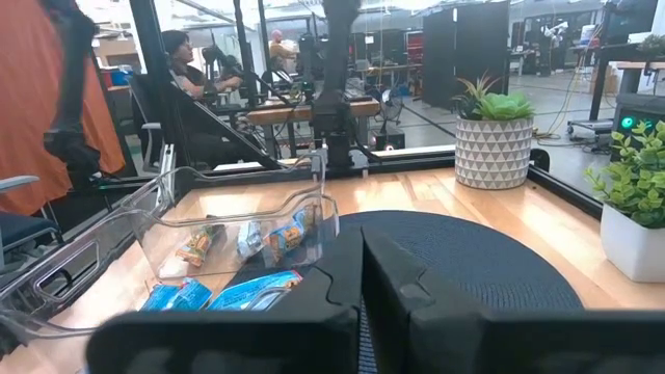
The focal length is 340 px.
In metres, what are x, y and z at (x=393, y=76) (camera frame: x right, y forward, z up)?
(0.875, 4.768, 1.568)

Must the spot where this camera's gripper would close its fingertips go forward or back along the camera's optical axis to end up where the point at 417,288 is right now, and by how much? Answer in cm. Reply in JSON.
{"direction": "back", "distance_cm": 4.3}

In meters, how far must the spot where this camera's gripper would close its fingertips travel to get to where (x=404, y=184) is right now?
0.62

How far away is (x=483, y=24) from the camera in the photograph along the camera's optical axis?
456.0cm

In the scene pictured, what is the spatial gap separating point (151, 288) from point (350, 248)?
43.9 cm

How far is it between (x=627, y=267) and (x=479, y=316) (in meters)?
0.45

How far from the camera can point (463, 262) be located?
0.42m

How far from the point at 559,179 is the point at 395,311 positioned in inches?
26.24

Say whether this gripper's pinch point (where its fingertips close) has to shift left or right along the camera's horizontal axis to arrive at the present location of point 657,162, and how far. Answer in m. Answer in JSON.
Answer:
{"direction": "right", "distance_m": 0.301}

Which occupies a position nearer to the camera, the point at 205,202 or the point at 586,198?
the point at 586,198

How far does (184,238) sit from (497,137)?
0.53 metres

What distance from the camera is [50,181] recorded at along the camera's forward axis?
2572 millimetres

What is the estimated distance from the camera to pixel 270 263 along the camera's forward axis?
1.457 feet

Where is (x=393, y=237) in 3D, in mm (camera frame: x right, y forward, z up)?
(90, 493, -73)

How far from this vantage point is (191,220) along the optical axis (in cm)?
41.6

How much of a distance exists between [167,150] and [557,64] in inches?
215.20

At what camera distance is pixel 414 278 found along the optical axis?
0.07 metres

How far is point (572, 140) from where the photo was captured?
168.31 inches

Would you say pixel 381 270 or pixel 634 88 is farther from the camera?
pixel 634 88

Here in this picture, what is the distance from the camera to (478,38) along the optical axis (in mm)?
4635

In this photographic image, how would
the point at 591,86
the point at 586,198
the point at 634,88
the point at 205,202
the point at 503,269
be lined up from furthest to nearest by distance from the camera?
the point at 591,86, the point at 634,88, the point at 205,202, the point at 586,198, the point at 503,269

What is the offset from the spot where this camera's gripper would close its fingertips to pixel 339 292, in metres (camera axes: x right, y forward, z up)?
(-0.009, -0.046, -0.001)

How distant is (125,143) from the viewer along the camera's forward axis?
361.4 centimetres

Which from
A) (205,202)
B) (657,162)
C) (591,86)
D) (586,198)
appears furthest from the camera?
(591,86)

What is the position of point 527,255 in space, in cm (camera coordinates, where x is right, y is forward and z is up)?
(24.5, 41.9, -8.5)

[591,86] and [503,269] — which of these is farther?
[591,86]

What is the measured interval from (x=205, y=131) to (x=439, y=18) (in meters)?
4.75
